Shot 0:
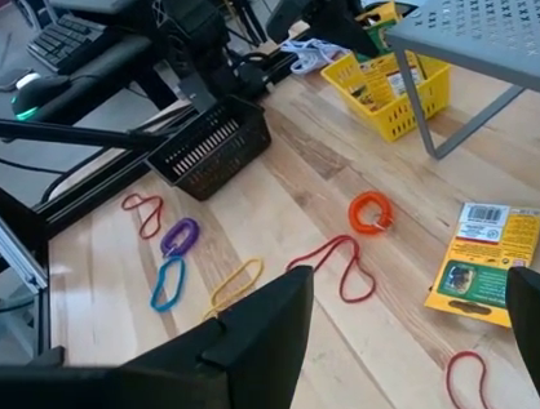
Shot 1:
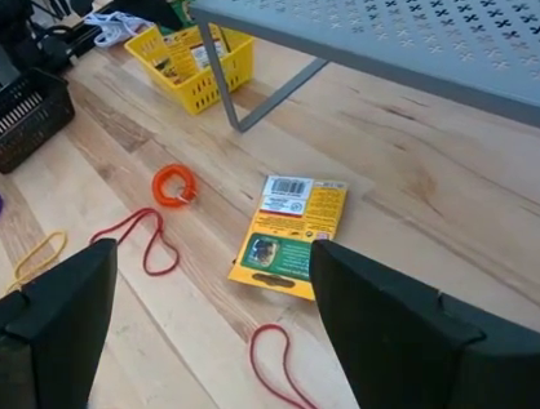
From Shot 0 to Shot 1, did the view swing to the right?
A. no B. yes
B.
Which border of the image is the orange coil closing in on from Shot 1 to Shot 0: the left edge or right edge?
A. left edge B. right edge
B.
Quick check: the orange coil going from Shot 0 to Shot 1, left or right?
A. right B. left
B.
